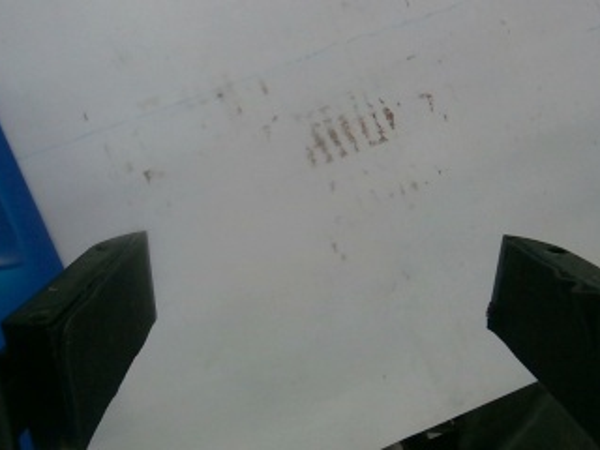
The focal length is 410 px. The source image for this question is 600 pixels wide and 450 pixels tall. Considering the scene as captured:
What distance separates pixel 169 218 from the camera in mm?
284

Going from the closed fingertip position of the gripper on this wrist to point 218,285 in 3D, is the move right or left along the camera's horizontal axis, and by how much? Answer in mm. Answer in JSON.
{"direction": "left", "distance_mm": 64}

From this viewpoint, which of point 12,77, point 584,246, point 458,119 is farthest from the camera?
point 584,246

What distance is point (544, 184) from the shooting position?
329mm

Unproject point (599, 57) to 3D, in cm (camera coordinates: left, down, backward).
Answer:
(-23.6, -13.3, -33.2)

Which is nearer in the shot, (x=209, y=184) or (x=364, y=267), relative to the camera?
(x=209, y=184)

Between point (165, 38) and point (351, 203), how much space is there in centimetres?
17.7

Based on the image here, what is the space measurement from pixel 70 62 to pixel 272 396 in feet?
0.913

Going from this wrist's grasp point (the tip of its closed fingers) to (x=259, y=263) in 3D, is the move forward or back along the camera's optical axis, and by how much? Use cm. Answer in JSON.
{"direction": "forward", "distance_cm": 18.3}

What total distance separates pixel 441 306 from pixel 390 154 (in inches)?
4.86

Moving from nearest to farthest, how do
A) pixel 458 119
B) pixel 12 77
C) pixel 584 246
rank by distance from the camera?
pixel 12 77 < pixel 458 119 < pixel 584 246

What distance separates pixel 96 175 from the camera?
275mm

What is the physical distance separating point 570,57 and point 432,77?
116mm

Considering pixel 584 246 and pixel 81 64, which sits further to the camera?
pixel 584 246

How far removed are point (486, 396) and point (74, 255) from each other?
33.1cm

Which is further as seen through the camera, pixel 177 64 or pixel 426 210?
pixel 426 210

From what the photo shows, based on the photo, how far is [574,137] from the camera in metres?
0.331

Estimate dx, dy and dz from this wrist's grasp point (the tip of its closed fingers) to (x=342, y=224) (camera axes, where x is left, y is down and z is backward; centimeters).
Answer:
(-2.6, -0.7, -19.1)

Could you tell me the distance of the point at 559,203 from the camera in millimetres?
332

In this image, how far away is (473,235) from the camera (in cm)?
32.1

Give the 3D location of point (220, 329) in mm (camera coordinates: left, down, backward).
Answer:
(58, 76, -293)

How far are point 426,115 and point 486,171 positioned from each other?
0.065 m

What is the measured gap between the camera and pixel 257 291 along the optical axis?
0.296 meters

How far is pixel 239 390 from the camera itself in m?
0.297

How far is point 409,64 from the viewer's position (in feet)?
1.008

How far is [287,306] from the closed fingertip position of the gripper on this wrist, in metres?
0.196

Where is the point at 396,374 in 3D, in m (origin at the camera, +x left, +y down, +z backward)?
(-0.074, 0.115, -0.316)
